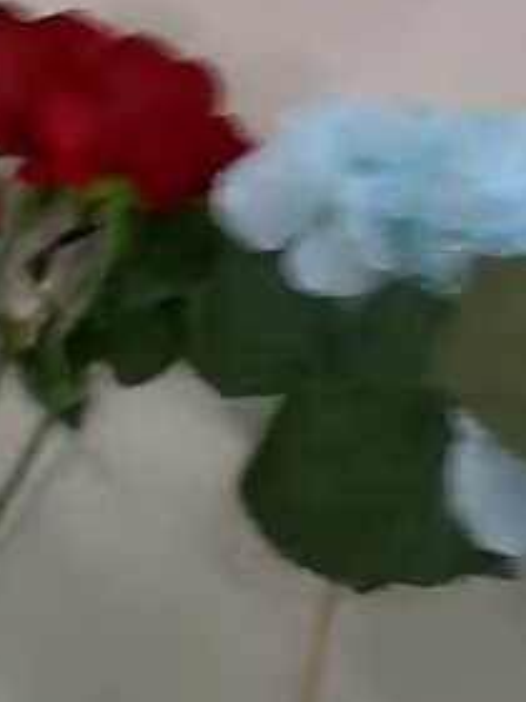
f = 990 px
[request] How far would I have to move to get from the spot at pixel 221,379 to the blue flowers near 417,189 in a straight line? Tell me briefly.
[reply] approx 4.2 inches
[request] Which lies at the greater depth: the spot at pixel 86,181 or the blue flowers near 417,189? Tell me briefly.
[reply] Farther: the spot at pixel 86,181
[request] What is the depth value of the spot at pixel 271,216? Tell me briefly.
[reply] That's 13.0 inches.
[request] Does the spot at pixel 31,610 or the spot at pixel 221,379 sit farther from the camera? Tell me briefly.
[reply] The spot at pixel 31,610, it's more distant.
[request] distance camera the spot at pixel 204,434
Tell me briefly.
[reply] It's roughly 15.9 inches from the lens.
